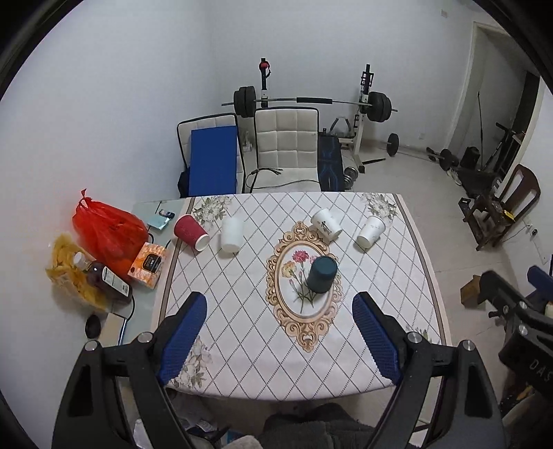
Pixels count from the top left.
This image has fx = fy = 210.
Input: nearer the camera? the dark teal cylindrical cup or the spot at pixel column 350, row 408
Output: The dark teal cylindrical cup
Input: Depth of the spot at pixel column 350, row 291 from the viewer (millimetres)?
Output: Around 542 millimeters
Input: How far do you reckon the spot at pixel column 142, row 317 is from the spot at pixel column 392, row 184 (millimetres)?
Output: Around 2232 millimeters
